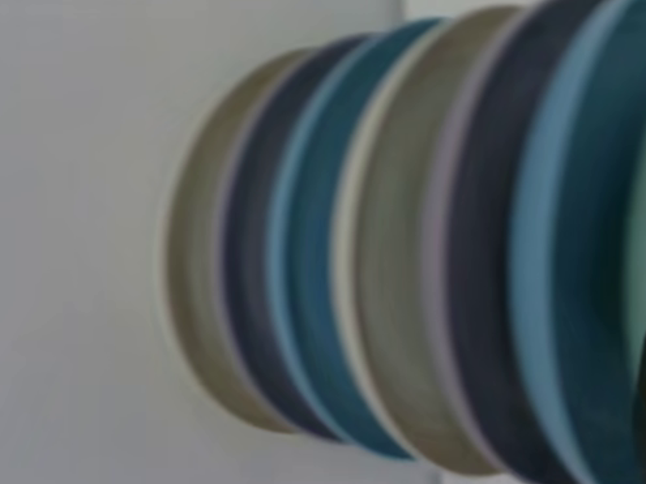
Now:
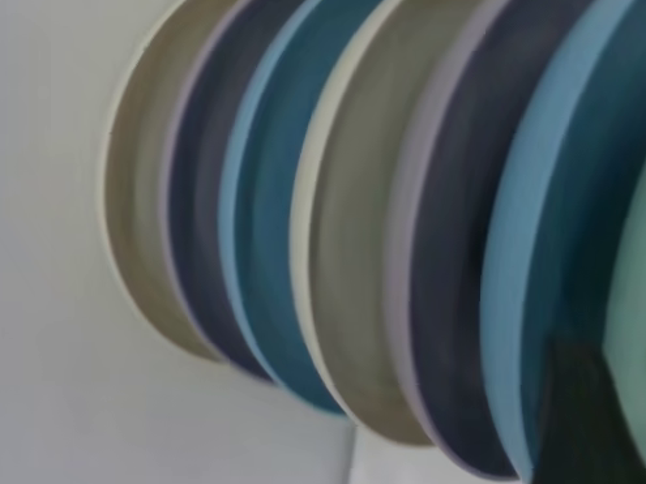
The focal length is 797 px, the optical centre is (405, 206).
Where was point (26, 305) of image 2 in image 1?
[112, 414]
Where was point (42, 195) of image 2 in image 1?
[108, 310]
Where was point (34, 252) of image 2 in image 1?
[111, 363]
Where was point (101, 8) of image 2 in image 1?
[128, 131]
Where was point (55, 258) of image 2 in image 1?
[130, 365]
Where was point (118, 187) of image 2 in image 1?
[176, 291]
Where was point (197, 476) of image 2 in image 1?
out of view
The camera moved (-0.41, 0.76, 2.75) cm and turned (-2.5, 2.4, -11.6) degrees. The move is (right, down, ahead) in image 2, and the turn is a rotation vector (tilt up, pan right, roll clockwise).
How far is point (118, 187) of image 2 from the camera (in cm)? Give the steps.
In image 1: (176, 291)
Lens distortion: small
Without the rotation = (176, 291) rotated by (2.5, -2.4, 11.6) degrees = (131, 205)
Shift in y = 205 - 187 = 18 px
Pixels from centre = 205 - 206 = -1 px
Depth = (focal length * move down - pixels from centre * move ahead) / shift = (797 * 0.76 - (-1) * 2.75) / 18 = (605.72 - (-2.75)) / 18 = 608.47 / 18 = 33.8 cm
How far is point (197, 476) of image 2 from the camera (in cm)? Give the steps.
In image 1: out of view, so can't triangulate
Estimated depth: about 47.1 cm
